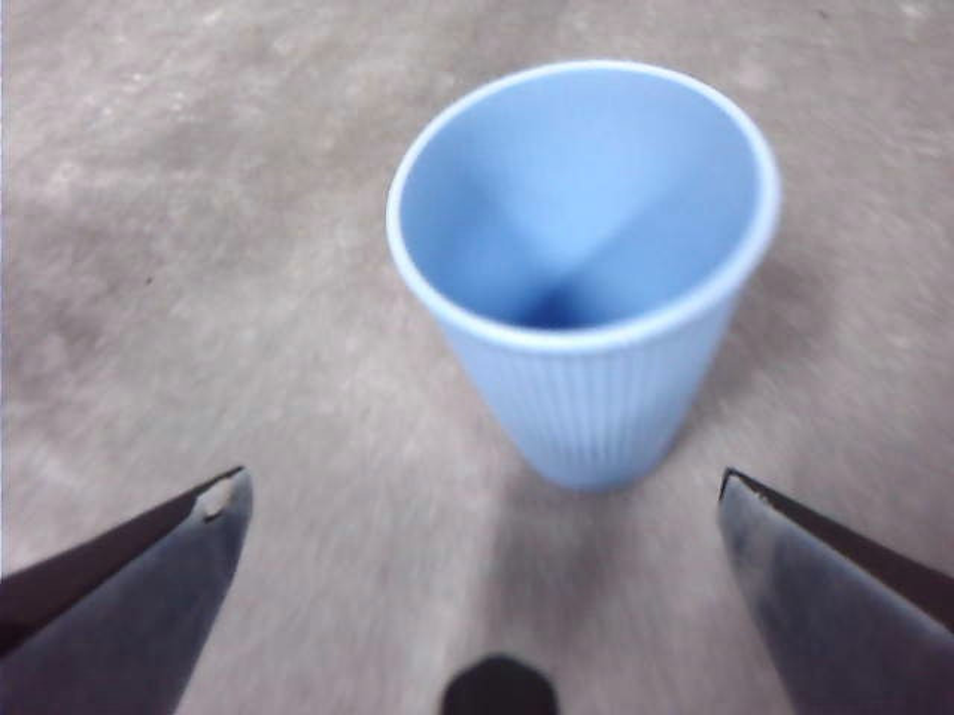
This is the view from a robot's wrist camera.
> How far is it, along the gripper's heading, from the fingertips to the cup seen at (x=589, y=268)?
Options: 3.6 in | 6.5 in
3.6 in
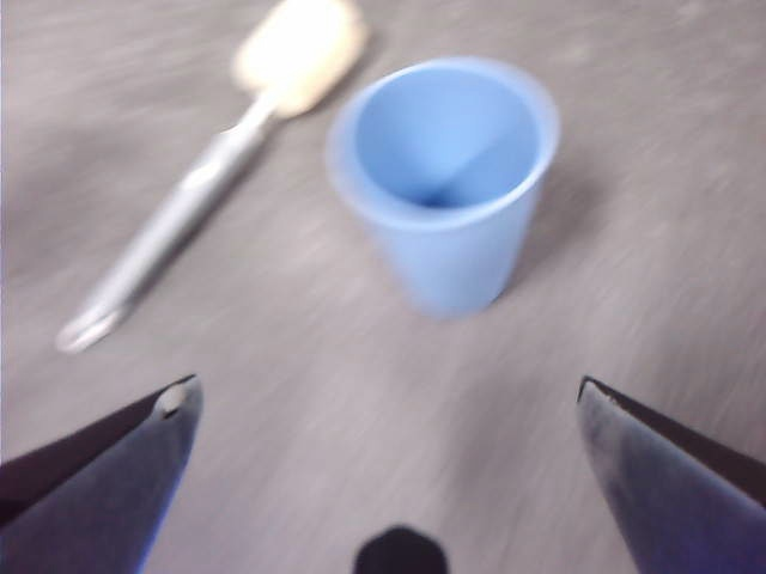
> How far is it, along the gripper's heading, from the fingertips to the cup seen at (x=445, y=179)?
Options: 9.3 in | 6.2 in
6.2 in
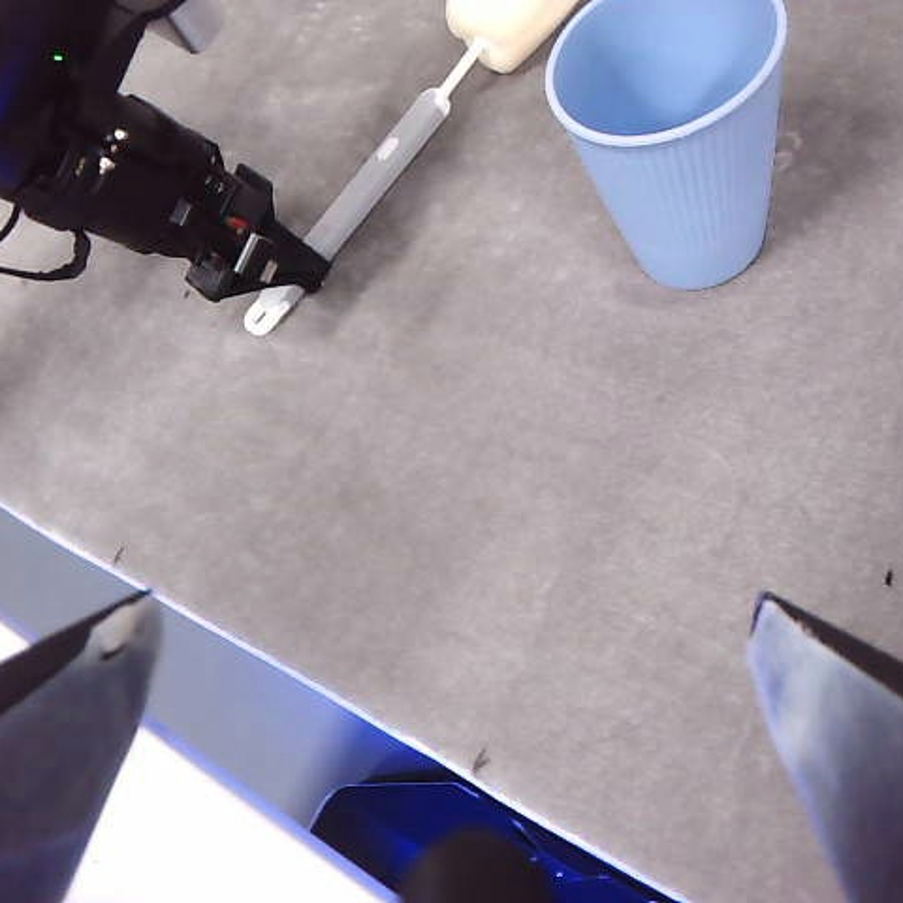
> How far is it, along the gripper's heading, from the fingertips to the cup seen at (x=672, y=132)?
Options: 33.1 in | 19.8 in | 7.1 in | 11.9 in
7.1 in
